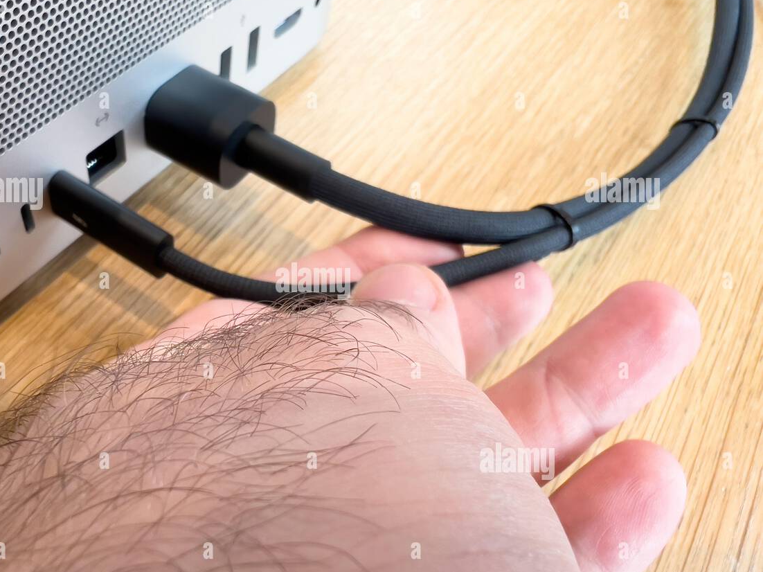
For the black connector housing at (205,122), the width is 26mm.
